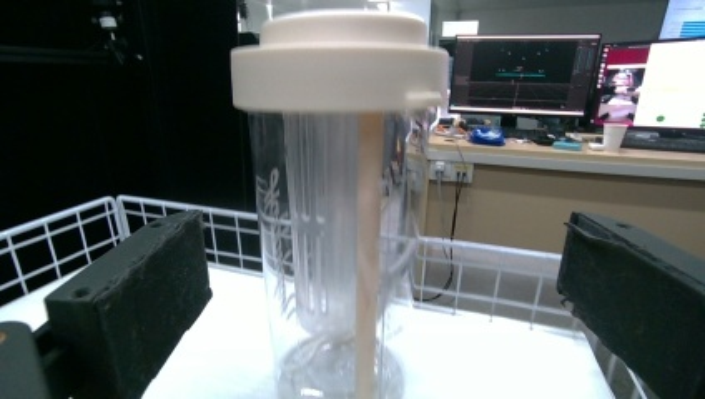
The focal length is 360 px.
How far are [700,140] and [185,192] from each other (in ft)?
7.08

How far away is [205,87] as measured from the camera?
1427mm

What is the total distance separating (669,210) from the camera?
1362mm

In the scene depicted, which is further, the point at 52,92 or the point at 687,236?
the point at 687,236

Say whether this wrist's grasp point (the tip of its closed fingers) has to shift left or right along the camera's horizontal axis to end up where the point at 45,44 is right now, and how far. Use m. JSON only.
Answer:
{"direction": "left", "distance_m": 0.896}

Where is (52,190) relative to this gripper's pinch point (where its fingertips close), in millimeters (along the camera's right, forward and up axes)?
(-927, 987, 33)

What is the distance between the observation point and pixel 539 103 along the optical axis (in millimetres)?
1785

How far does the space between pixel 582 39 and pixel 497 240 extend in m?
1.00

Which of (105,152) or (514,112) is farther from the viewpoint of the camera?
(514,112)

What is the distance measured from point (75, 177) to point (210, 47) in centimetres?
67.6

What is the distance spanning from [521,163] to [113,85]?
1521 millimetres

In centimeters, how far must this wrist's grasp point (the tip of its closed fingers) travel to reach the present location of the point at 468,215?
158.2

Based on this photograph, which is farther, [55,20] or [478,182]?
[478,182]

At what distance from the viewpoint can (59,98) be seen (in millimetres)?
1076

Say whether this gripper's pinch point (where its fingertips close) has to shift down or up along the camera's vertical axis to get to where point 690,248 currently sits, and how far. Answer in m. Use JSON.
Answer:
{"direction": "down", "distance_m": 0.184}

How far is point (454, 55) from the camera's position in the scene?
1.83m

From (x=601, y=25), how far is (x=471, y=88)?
10.234ft

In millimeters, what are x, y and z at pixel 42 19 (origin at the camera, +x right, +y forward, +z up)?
(-887, 1031, 516)

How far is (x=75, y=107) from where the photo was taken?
1.12 meters

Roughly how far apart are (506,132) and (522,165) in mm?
367

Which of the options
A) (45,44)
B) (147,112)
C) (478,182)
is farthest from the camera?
(478,182)

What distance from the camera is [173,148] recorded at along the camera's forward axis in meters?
1.36

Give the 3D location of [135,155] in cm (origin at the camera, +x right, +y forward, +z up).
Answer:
(-78.7, 130.8, 15.9)

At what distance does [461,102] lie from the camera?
1891mm

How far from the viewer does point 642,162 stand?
4.348 ft

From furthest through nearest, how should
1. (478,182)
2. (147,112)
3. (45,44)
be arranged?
(478,182) → (147,112) → (45,44)

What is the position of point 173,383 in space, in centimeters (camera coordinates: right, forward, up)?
(-10.4, 20.9, -10.7)
